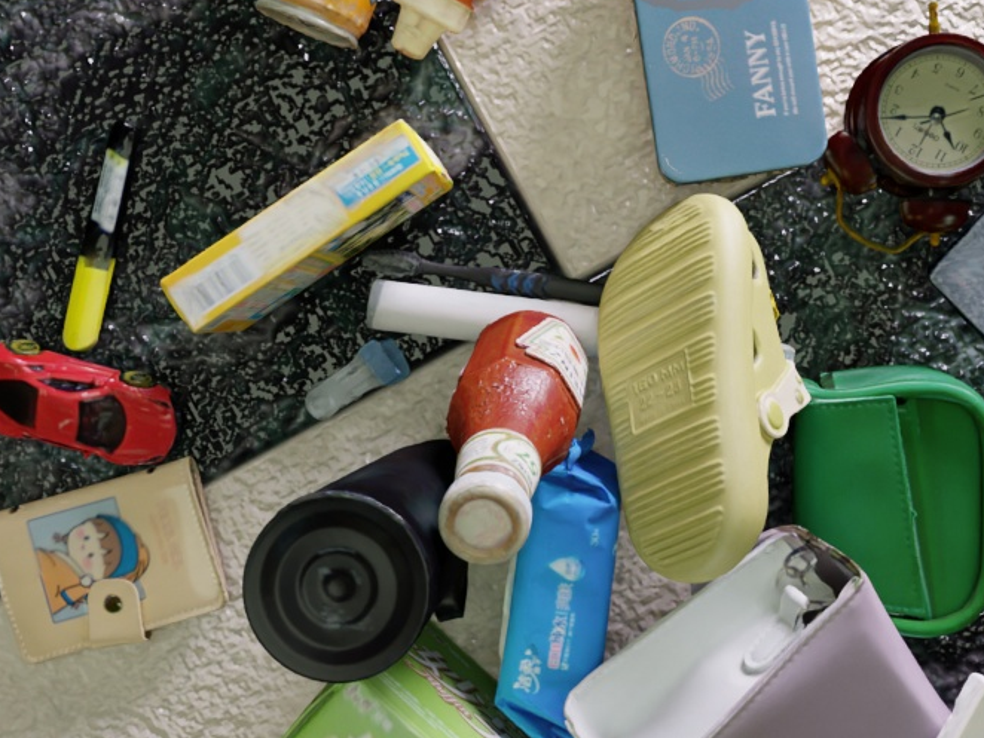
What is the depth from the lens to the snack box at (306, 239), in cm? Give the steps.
Edges: (182, 319), (432, 149)
True span across the line of sight ≈ 15.0 cm
Span in pixels = √((432 - 182)² + (319 - 149)²) = 302 px
Focal length ≈ 1360 px
Depth = focal length × true span / span in pixels = 1360 × 15.0 / 302 = 67.5 cm
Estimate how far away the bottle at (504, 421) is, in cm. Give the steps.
Edges: (556, 316), (454, 554)
True span across the line of sight ≈ 11.3 cm
Span in pixels = √((556 - 454)² + (554 - 316)²) = 259 px
Depth = focal length × true span / span in pixels = 1360 × 11.3 / 259 = 59.3 cm
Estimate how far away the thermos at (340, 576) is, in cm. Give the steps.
Edges: (362, 466), (362, 679)
True span across the line of sight ≈ 9.3 cm
Span in pixels = 679 - 466 = 213 px
Depth = focal length × true span / span in pixels = 1360 × 9.3 / 213 = 59.4 cm
